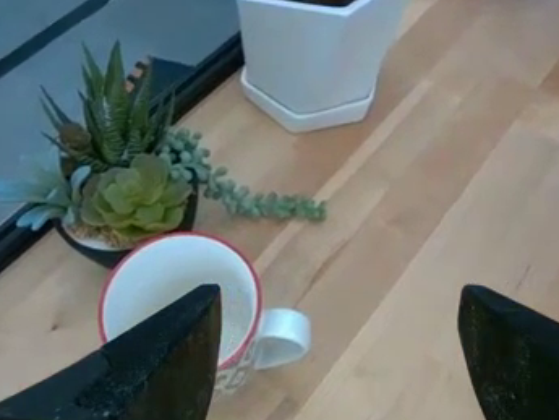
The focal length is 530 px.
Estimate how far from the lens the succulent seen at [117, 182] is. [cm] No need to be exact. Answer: About 33 cm.
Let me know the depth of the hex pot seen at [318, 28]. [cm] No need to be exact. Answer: About 36 cm.
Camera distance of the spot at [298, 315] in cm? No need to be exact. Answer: About 28 cm.
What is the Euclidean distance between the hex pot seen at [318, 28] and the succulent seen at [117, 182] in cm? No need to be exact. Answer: About 17 cm.
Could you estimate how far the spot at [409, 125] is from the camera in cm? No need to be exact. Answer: About 47 cm.
